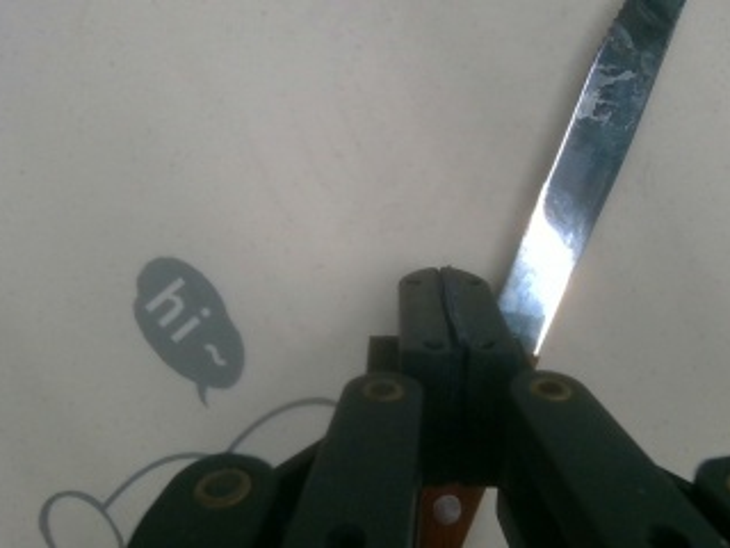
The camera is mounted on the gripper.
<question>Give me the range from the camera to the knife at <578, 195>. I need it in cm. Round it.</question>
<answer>About 11 cm</answer>
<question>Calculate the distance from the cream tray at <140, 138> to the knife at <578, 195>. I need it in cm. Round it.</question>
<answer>About 10 cm</answer>
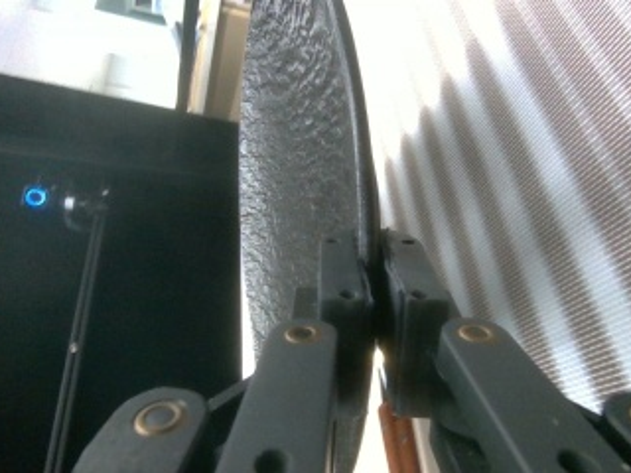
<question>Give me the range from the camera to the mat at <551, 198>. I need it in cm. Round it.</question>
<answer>About 15 cm</answer>
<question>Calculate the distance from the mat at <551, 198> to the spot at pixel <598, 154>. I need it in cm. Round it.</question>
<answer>About 2 cm</answer>
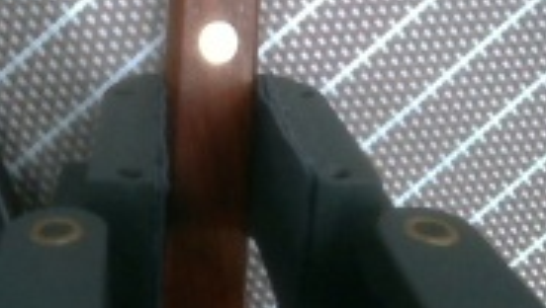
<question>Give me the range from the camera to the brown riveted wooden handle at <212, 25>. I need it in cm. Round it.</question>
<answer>About 8 cm</answer>
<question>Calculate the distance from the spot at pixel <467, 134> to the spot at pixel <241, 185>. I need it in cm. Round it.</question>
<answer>About 5 cm</answer>
